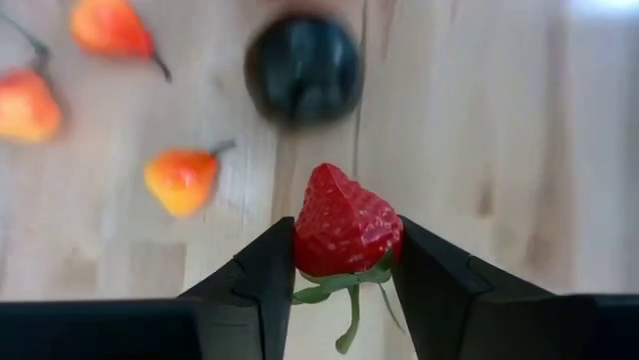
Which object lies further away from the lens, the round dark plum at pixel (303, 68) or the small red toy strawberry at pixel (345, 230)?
the round dark plum
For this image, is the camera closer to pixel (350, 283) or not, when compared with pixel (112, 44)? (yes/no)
yes
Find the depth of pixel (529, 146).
19.8 cm
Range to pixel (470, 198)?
19.2 cm
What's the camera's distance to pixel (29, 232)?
16.2 cm
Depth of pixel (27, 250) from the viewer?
16.2 cm
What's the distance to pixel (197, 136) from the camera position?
17.4 cm
